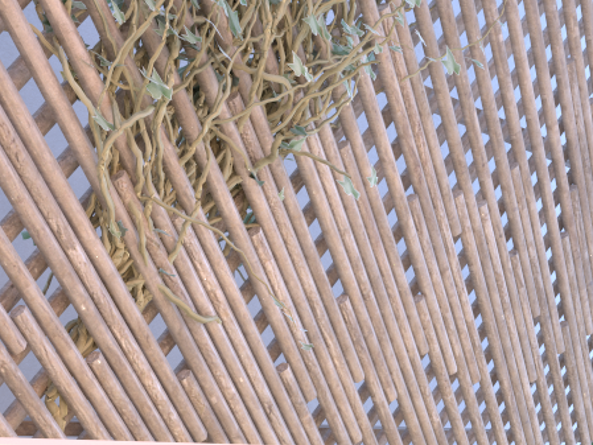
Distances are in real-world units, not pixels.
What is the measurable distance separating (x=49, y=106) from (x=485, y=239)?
1.40 metres

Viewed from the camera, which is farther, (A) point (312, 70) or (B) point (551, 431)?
(B) point (551, 431)

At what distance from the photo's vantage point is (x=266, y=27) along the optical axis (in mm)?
2339

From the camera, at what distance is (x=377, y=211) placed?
277 cm

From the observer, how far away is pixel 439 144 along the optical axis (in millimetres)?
2934

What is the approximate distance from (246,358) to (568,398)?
1.65 m

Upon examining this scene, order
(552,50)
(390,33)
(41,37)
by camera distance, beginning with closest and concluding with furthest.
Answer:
1. (41,37)
2. (390,33)
3. (552,50)

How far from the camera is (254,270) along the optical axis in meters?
2.46

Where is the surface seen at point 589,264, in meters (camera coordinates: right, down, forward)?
(0.87, 0.12, 3.58)

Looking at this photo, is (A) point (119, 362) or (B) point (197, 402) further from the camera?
(B) point (197, 402)

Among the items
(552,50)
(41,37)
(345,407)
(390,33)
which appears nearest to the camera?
(41,37)

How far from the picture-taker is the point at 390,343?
2843 mm

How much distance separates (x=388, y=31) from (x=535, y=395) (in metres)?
1.31

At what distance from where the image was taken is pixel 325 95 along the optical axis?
2.60 meters

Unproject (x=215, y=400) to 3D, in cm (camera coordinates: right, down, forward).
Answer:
(-16, 33, 238)

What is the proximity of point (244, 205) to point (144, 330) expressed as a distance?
1.32 ft

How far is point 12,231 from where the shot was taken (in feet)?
6.77

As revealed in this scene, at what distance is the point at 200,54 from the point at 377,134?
0.60 m

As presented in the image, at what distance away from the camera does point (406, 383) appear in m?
2.93

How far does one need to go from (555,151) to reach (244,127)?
48.3 inches

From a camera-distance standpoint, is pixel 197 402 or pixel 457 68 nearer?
pixel 197 402

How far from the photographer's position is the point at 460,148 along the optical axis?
3.00 meters

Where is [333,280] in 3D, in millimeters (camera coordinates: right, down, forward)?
(87, 122, 2752)
